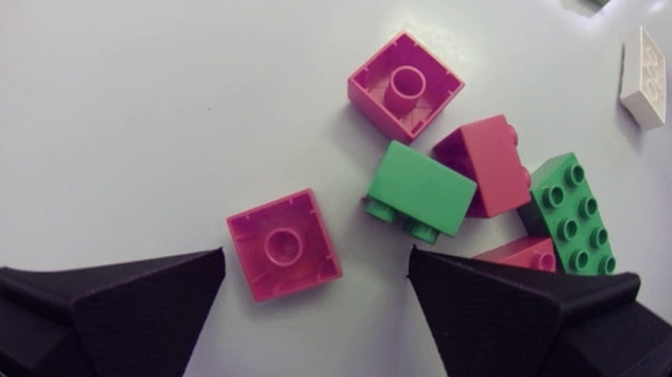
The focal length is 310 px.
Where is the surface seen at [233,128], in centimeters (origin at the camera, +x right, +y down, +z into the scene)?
(-4.4, -2.6, 12.6)

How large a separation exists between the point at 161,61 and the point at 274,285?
0.399ft

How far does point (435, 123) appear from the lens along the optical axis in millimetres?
124

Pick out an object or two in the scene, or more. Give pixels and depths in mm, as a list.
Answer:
- tilted red brick (485, 164): 92 mm
- small red brick (285, 244): 106 mm
- small green brick (421, 189): 92 mm

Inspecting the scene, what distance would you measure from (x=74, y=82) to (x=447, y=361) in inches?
9.23

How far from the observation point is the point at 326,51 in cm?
12.8

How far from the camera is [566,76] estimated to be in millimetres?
124

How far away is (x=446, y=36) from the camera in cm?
12.7

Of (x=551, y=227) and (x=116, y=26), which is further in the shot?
(x=116, y=26)

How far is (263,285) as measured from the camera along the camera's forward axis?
0.336ft

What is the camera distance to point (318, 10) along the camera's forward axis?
12.9 centimetres

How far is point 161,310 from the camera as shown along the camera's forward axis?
0.066 meters

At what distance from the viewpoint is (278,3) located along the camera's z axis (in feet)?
0.427

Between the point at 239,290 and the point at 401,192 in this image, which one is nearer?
the point at 401,192

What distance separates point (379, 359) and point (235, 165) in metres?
0.104

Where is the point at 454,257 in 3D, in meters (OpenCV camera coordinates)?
(0.037, 0.022, 0.090)

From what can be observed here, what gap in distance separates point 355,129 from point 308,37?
0.049m

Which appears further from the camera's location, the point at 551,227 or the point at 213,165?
the point at 213,165
